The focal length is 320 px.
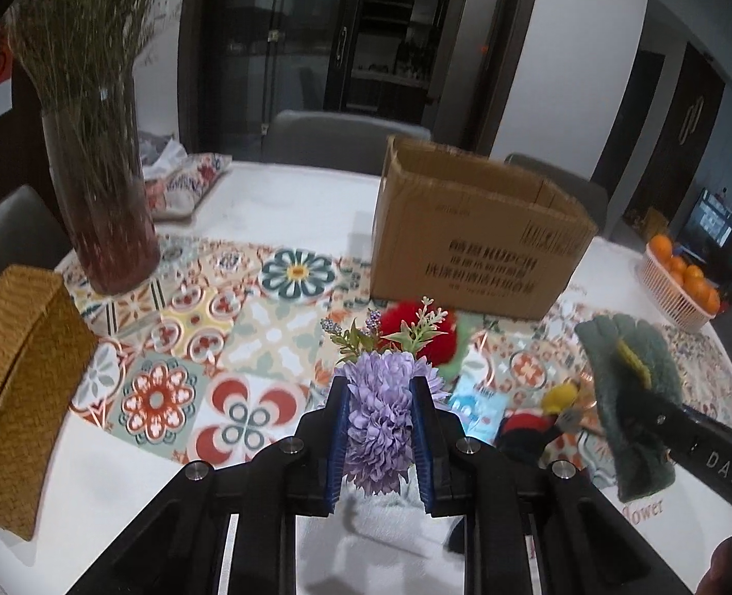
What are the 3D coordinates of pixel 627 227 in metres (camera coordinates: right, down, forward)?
(2.188, -0.612, 1.946)

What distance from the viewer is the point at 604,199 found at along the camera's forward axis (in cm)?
66.6

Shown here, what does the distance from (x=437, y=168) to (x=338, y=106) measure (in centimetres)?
118.3

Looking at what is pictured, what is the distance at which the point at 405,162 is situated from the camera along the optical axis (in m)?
0.377

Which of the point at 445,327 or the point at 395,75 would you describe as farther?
the point at 395,75

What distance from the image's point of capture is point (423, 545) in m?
0.180

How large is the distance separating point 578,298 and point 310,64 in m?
1.446

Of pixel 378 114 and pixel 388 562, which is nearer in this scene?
pixel 388 562

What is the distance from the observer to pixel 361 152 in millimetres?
623

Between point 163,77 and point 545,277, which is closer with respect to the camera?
point 545,277

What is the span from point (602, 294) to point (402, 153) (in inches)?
16.77

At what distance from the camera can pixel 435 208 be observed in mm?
270

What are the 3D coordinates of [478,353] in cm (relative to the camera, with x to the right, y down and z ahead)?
(12.1, 6.0, 32.4)

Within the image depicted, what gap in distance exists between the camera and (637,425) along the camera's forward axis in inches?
4.63

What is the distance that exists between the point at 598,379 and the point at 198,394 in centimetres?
30.4

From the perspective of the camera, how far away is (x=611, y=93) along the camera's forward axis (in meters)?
0.921

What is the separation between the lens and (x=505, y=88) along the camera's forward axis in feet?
3.469
